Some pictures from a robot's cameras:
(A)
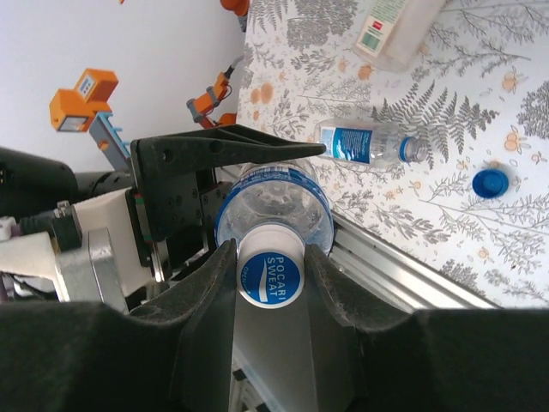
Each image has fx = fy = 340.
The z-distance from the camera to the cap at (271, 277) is 13 centimetres.
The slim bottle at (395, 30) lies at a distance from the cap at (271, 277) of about 34 centimetres.
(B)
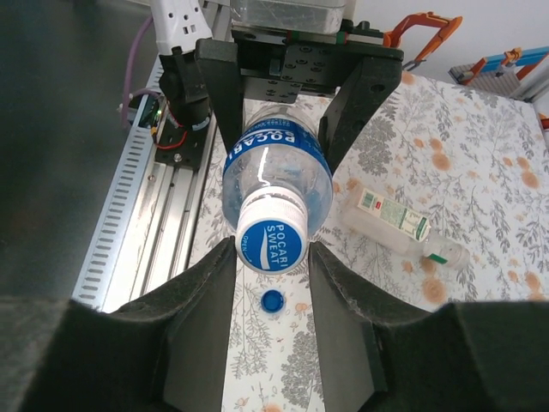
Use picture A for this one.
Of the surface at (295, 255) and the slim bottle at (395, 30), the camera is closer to the surface at (295, 255).
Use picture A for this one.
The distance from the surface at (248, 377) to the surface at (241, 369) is 3 centimetres.
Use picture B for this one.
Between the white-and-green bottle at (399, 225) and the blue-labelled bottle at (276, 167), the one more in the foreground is the blue-labelled bottle.
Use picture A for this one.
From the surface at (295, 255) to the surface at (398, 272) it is 36 centimetres.
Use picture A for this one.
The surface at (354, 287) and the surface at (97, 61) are 68 centimetres apart.
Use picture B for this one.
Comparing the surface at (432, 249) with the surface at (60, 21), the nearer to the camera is the surface at (432, 249).
